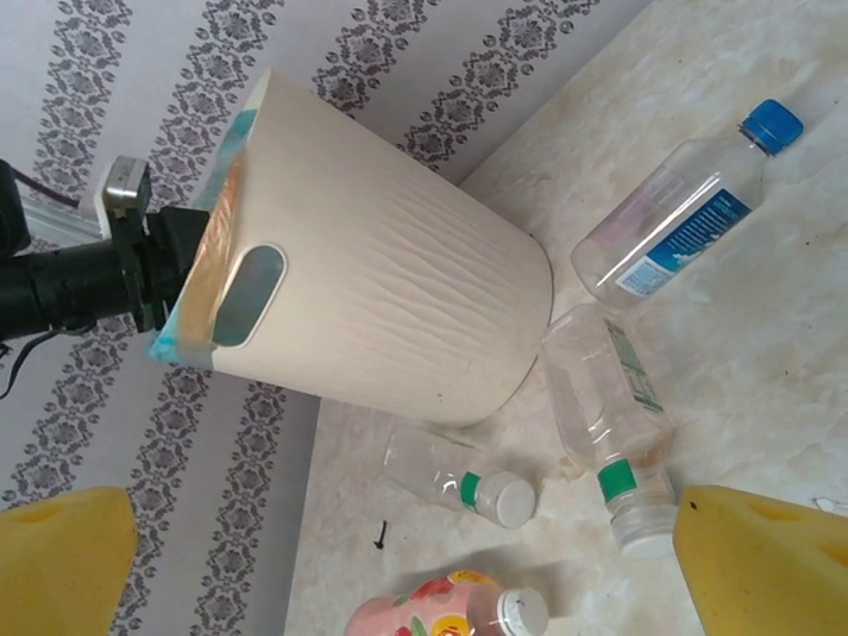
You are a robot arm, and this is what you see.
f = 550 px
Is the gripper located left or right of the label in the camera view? left
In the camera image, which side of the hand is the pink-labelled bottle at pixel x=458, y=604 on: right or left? right
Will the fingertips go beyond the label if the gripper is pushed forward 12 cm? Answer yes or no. no
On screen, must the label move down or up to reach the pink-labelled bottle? down
